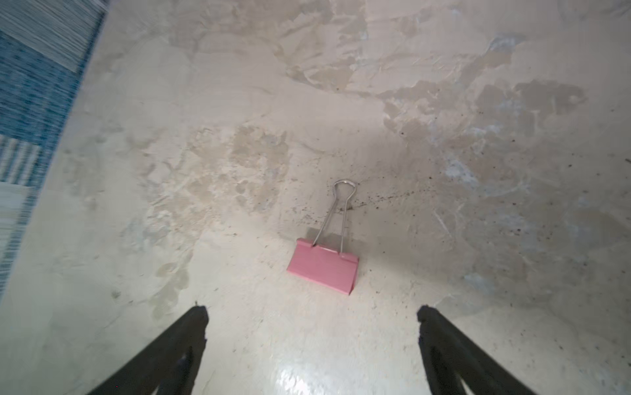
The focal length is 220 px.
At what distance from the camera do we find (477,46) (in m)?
0.180

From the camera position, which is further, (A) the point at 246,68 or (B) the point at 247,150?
(A) the point at 246,68

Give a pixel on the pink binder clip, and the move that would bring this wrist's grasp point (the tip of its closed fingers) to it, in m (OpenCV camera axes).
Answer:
(324,270), offset (0.010, 0.005, 0.082)

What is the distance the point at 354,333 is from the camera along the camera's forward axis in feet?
0.550

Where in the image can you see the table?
(136,171)

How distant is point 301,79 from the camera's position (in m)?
0.231

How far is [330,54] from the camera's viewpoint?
0.225m

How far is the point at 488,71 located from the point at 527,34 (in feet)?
0.121

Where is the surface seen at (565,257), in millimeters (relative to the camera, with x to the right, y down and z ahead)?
(158, 36, 137)

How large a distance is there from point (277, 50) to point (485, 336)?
0.300 m

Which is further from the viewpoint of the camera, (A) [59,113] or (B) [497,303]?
(A) [59,113]

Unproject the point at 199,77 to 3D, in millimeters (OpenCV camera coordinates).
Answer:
(-144, -141, 284)

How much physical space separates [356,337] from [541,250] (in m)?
0.134

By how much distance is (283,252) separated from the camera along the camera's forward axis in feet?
0.654

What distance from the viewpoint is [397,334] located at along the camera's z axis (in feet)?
0.520

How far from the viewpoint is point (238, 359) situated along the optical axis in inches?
7.62

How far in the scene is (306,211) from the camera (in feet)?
0.654

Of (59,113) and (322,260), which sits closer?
(322,260)

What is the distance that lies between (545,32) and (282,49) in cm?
22.7
